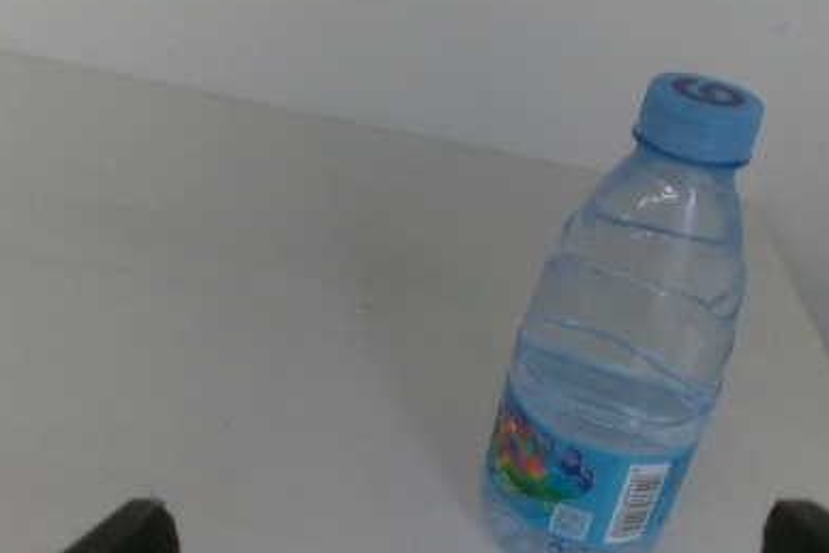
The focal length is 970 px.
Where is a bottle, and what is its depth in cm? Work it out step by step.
Pixel: (626, 329)
Edge pixels: (532, 299), (728, 354)
Apparent size = sqrt((728 - 532)**2 + (354 - 299)**2) = 204 px
Real size ~ 5.8 cm
Depth = focal length * real size / apparent size = 970 * 5.8 / 204 = 27.6 cm
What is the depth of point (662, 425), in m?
0.276
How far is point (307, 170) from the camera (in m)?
0.549
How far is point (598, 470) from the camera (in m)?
0.282
